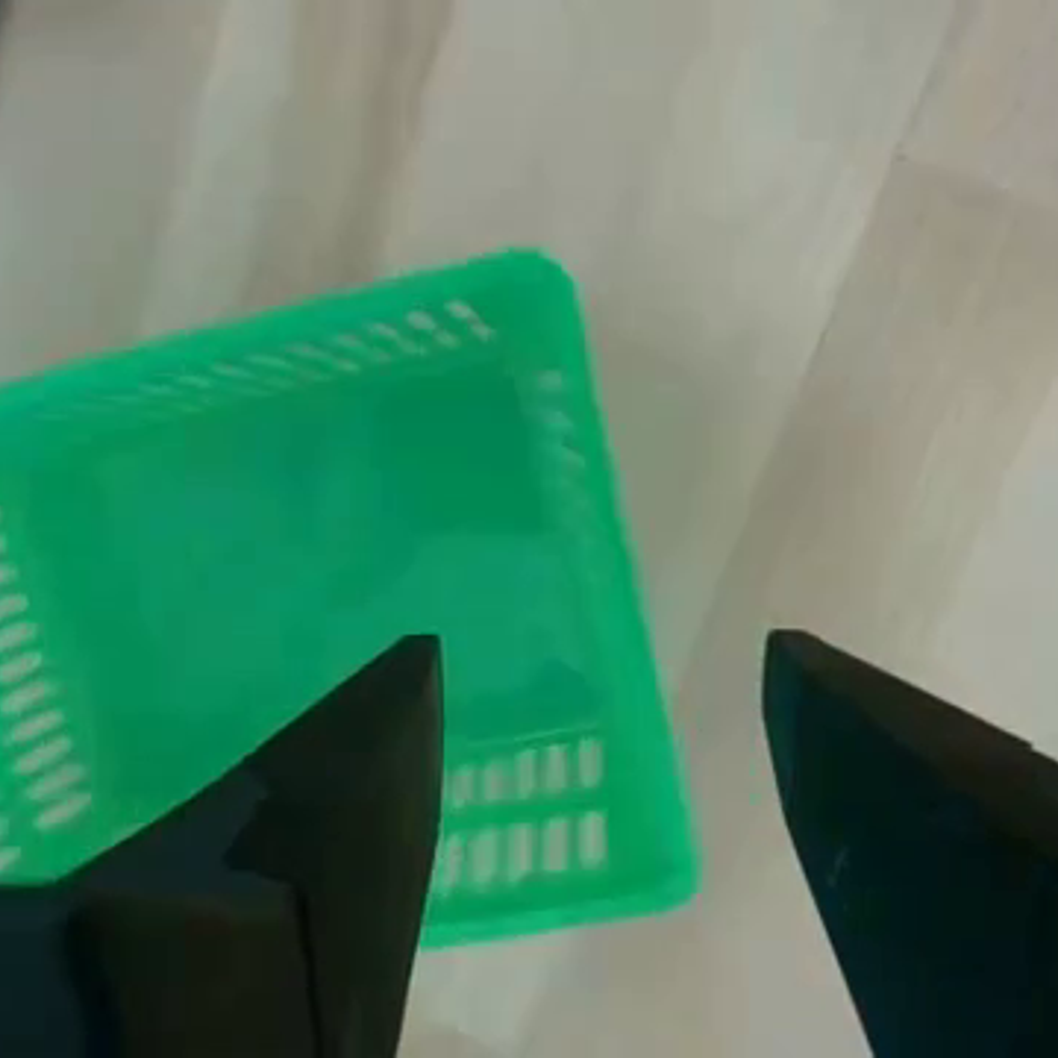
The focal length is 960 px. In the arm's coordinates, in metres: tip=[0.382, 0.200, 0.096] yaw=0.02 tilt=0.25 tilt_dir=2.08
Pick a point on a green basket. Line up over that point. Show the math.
Green basket: at (189, 574)
Where the gripper would land: (614, 550)
Error right in the image ≈ -0.096 m
Error up in the image ≈ -0.007 m
Image right, in the arm's axes = (cos(yaw), sin(yaw)) = (cos(0.02), sin(0.02)) = (1.000, 0.020)
Image up, in the arm's axes = (-sin(yaw), cos(yaw)) = (-0.020, 1.000)
Move = error right × image right + error up × image up = -0.096 × (1.000, 0.020) + (-0.007) × (-0.020, 1.000) = (-0.096, -0.009) m
Goal = tip + move = (0.382, 0.200) + (-0.096, -0.009) = (0.286, 0.191) m
Distance to move = √((-0.096)² + (-0.009)²) = 0.096 m
Lined up to begin with (within 0.02 m)? 0.096 ≥ 0.02, so no
